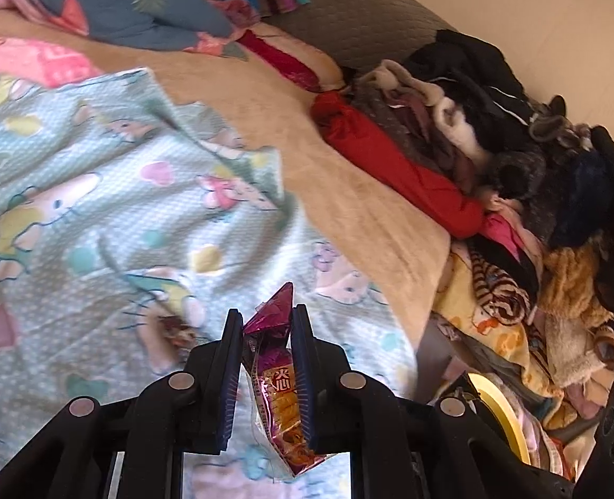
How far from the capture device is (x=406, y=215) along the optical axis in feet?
2.259

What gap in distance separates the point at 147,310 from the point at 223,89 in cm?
56.2

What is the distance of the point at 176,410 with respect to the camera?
0.217 feet

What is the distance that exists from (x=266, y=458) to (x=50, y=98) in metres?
0.371

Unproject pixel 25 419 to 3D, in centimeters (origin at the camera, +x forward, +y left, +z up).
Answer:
(10.8, 14.9, -9.7)

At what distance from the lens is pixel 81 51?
41.7 centimetres

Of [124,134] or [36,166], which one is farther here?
[124,134]

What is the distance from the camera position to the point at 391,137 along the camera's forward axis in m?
0.752

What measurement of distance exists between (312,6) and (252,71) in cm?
74.8

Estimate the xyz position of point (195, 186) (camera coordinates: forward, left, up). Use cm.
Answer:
(30.9, 11.1, 6.3)

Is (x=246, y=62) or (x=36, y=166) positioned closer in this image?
(x=36, y=166)

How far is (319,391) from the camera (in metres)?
0.079

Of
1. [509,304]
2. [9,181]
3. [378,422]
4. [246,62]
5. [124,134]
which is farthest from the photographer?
[246,62]

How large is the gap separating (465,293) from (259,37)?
3.851ft

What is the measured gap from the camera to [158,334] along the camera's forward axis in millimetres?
201

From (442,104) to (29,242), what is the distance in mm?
963

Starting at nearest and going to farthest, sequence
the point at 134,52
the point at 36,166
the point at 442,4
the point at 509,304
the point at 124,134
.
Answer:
the point at 36,166
the point at 124,134
the point at 134,52
the point at 509,304
the point at 442,4

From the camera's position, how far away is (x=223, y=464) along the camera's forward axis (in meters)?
0.166

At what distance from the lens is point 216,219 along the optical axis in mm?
301

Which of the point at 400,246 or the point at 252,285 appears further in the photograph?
the point at 400,246

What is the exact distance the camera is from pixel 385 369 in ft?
1.002

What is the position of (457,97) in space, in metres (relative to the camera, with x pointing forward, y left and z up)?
(0.826, -0.467, 0.445)

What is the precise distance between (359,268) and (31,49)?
0.551 metres
